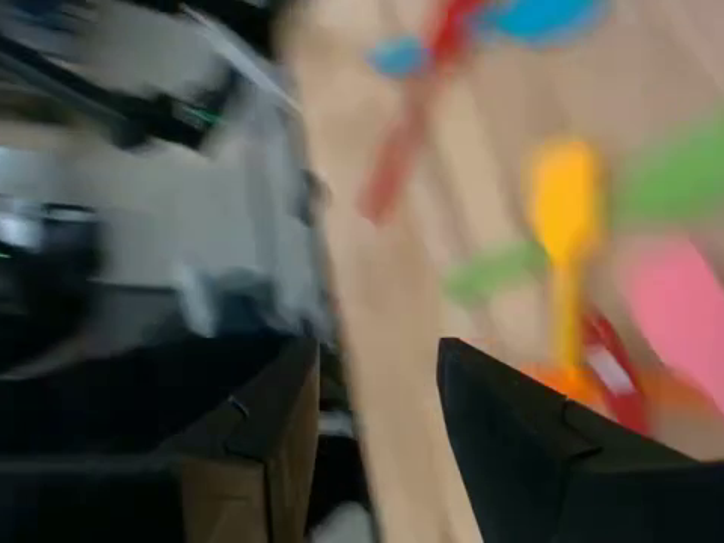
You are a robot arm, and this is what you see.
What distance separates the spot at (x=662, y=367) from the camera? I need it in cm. Depth: 26.4 cm.
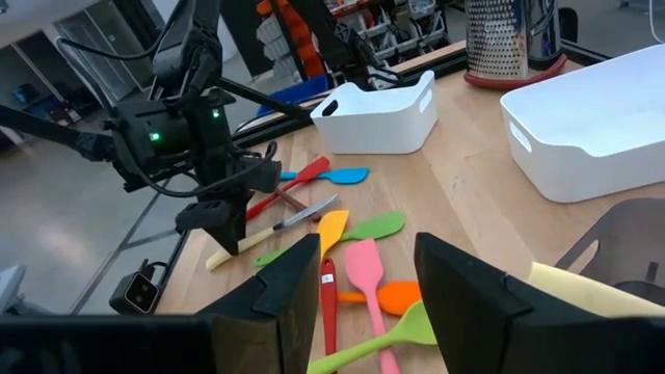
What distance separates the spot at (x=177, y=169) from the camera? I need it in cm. Depth: 39.7 cm.
